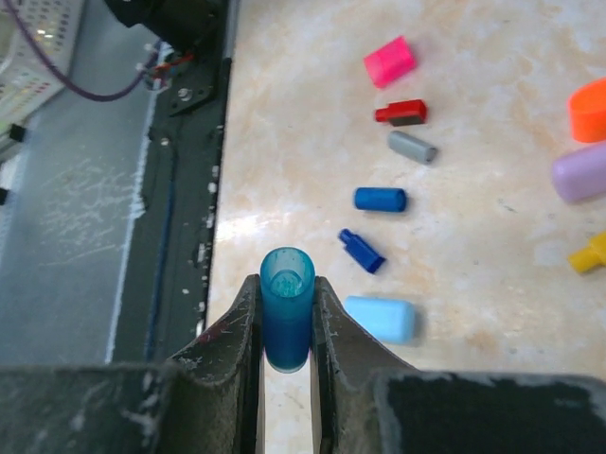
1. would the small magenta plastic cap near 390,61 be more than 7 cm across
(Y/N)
N
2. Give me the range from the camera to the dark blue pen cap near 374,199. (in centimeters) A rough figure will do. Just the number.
25
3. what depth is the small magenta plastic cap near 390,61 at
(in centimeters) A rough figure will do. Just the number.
28
